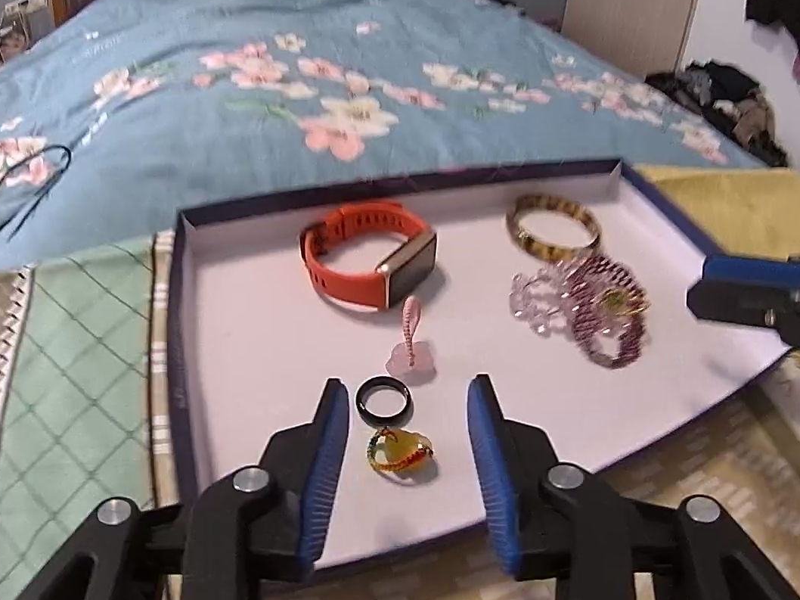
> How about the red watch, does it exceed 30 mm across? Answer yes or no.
yes
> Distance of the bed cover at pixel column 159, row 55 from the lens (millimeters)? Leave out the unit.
653
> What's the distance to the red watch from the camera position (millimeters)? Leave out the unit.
211
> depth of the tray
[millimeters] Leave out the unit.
204
